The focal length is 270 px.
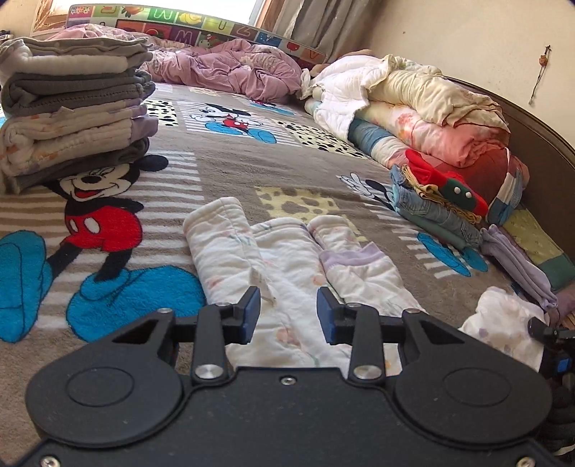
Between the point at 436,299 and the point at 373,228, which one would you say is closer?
the point at 436,299

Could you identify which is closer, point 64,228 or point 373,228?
point 64,228

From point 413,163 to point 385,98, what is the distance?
467 mm

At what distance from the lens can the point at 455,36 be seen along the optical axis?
1030mm

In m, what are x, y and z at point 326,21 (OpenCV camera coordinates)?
(0.253, -1.405, 1.376)

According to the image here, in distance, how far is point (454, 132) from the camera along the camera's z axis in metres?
0.64

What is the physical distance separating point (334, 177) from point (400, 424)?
538 millimetres

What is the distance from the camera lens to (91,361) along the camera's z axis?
2.07 inches

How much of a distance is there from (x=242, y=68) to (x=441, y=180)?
3.850 ft

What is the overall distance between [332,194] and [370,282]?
9.74 inches

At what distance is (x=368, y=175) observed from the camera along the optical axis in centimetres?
67.0

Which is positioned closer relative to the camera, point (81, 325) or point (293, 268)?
point (81, 325)

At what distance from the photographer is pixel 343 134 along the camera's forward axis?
92.7 centimetres

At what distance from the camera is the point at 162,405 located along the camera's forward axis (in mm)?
45

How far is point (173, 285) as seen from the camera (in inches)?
7.83

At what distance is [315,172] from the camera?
0.54 m

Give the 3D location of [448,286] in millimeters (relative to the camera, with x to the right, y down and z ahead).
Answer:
(241, 84, 347)

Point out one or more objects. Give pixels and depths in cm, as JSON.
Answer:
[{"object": "Mickey Mouse blanket", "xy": [223, 168], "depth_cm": 40.6}, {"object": "pink quilt", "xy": [244, 68], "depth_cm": 118.7}]
